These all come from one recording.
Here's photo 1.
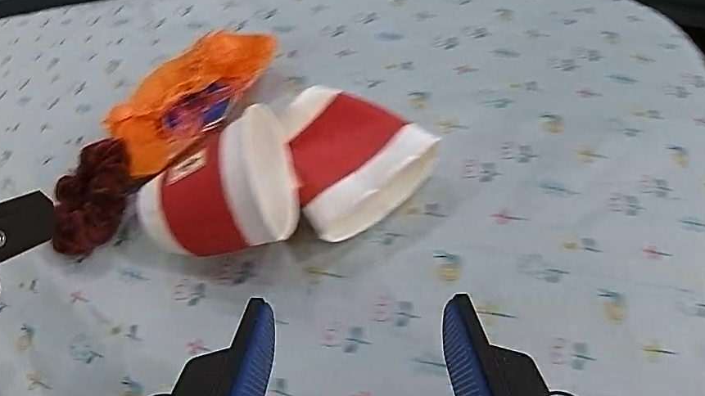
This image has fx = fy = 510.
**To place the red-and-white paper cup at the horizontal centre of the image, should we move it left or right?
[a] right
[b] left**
a

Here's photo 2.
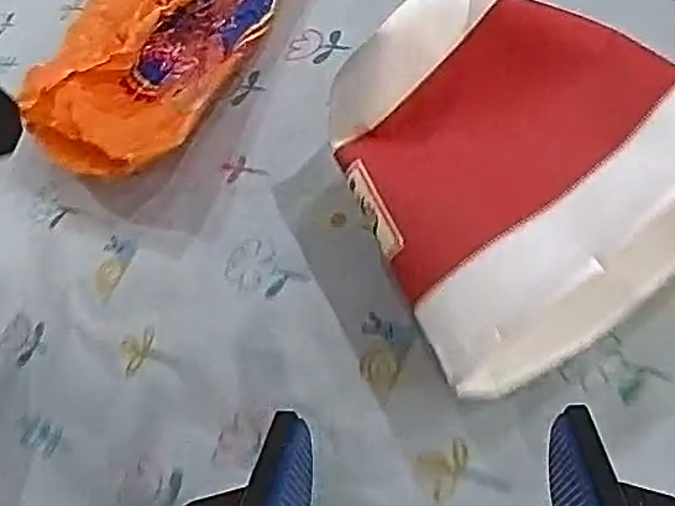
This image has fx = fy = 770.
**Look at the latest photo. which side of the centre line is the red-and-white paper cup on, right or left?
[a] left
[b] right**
b

